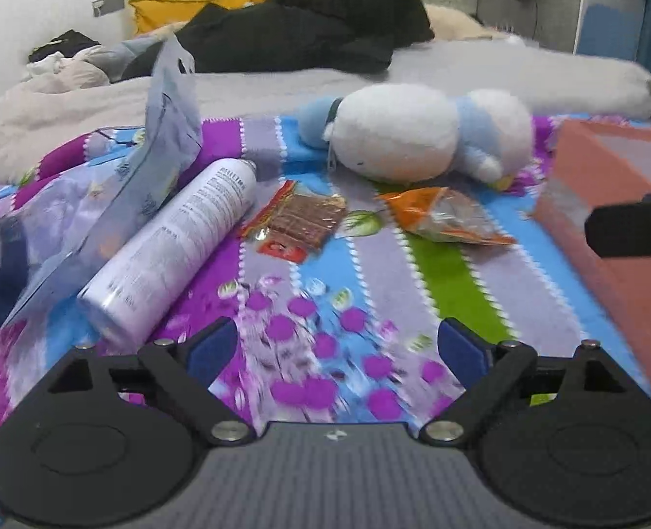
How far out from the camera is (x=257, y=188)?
37.8cm

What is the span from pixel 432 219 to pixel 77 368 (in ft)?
0.89

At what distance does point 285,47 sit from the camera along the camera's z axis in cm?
54.4

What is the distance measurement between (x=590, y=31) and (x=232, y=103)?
76.74 inches

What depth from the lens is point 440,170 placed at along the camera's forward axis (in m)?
0.34

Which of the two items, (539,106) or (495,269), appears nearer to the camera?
(495,269)

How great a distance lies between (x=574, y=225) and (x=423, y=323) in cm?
17.6

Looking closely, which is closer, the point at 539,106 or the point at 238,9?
the point at 539,106

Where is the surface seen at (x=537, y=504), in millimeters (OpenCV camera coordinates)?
(31, 37, 39)

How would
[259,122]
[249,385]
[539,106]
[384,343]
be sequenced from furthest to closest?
[539,106]
[259,122]
[384,343]
[249,385]

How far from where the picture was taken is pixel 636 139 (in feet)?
0.92

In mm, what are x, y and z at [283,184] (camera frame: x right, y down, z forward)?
(-45, -84, 378)

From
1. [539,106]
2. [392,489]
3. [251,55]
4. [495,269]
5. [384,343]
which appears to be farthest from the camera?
[251,55]

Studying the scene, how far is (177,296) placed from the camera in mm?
257

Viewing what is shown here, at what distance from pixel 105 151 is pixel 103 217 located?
0.733ft

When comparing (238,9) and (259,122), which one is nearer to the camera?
(259,122)

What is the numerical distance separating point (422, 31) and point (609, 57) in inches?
53.69

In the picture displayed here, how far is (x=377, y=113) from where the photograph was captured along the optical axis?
12.56 inches

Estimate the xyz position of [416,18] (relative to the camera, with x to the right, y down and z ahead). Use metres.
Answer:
(0.204, -0.560, 0.673)

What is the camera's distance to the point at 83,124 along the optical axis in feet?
1.40

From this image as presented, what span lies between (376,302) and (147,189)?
0.19 meters

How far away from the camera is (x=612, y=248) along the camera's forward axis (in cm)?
9.5

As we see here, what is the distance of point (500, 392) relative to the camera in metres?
0.07
